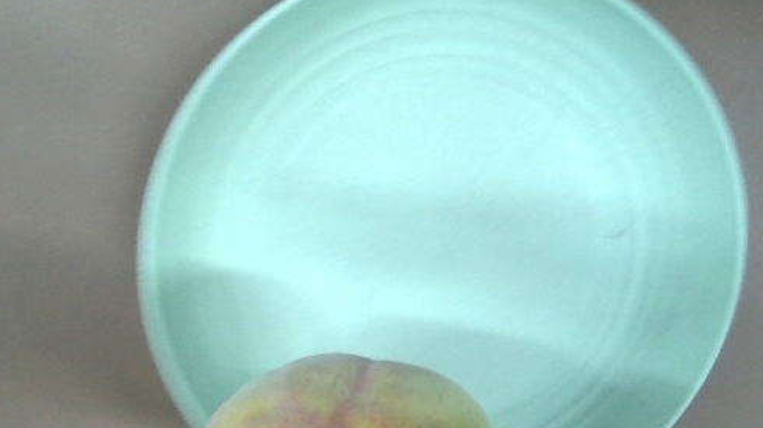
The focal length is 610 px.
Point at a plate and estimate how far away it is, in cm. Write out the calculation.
Position in the image: (454, 164)
Edges: (158, 152), (744, 270)
Apparent size = sqrt((744 - 158)**2 + (270 - 152)**2) = 598 px
Actual size ~ 22.6 cm
Depth = focal length * actual size / apparent size = 610 * 22.6 / 598 = 23.1 cm
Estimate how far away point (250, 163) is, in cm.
22.2
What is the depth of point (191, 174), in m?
0.213
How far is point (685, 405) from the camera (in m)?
0.247
